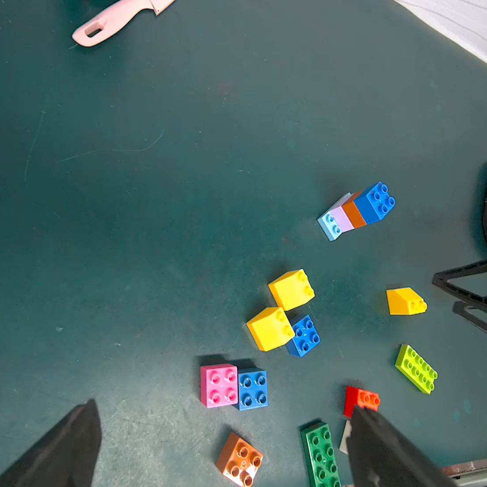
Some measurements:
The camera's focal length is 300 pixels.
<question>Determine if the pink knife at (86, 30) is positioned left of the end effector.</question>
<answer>yep</answer>
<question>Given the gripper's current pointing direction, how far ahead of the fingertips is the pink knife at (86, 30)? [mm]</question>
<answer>281</answer>
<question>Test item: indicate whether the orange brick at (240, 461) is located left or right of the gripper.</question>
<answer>right</answer>
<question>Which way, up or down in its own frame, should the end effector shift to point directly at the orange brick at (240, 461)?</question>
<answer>down</answer>
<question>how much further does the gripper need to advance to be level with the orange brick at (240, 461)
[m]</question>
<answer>0.103</answer>
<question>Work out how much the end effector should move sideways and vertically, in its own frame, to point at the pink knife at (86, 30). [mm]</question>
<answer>131 to the left and 143 up</answer>
